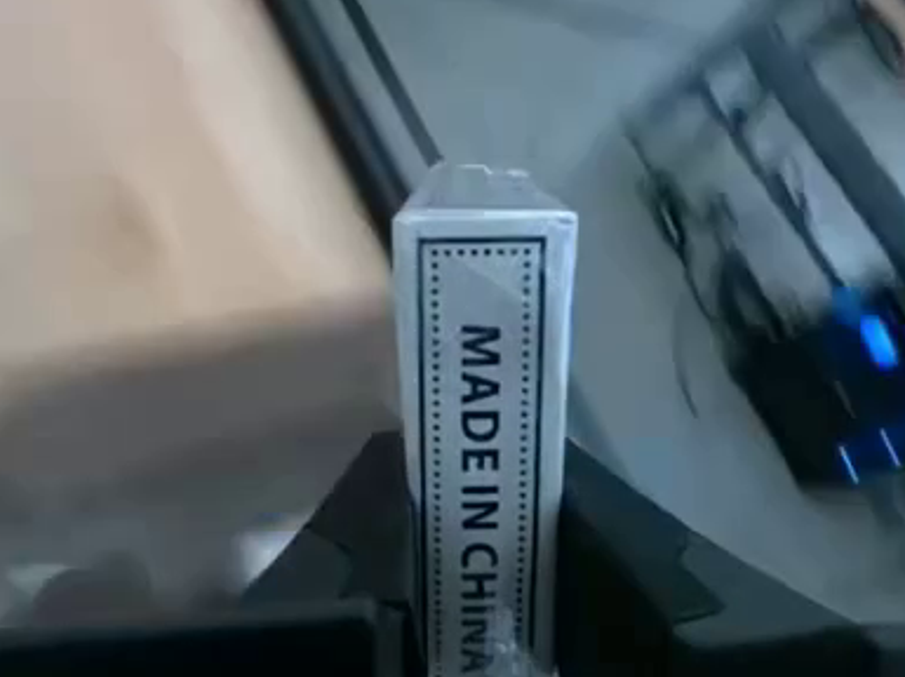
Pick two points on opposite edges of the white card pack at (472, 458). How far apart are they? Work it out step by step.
Actual size ≈ 1.6 cm
Edge pixels: (405, 458), (562, 458)
Apparent size = 562 − 405 = 157 px
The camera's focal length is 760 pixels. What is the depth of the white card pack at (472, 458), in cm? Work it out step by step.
Distance = focal length × actual size ÷ apparent size = 760 × 1.6 ÷ 157 = 7.7 cm
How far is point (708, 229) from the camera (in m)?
2.62
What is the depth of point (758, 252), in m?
2.65
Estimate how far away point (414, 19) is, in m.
2.19
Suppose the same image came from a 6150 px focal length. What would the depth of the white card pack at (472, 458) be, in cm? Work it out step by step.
Distance = focal length × actual size ÷ apparent size = 6150 × 1.6 ÷ 157 = 62.7 cm
